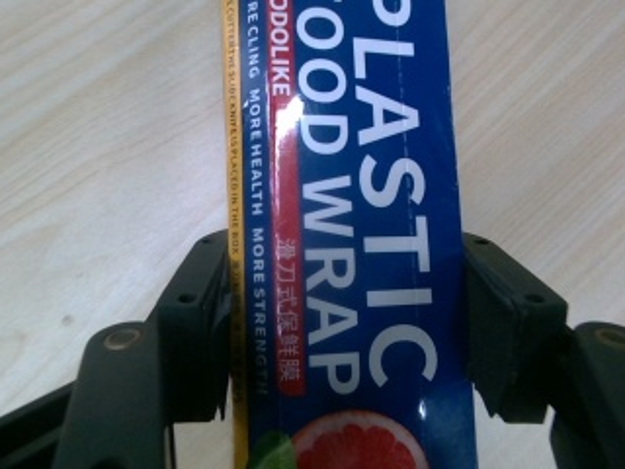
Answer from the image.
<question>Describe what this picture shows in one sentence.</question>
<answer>A blue box of plastic food wrap with white lettering and a picture of a cut red citrus fruit sits between two black gripper fingers above a pale wood-grain surface.</answer>
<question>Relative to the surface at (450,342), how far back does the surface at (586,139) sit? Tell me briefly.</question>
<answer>That's about 8 centimeters.</answer>
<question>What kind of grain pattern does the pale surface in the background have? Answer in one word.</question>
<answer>Wood</answer>
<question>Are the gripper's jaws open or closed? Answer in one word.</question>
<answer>Open</answer>
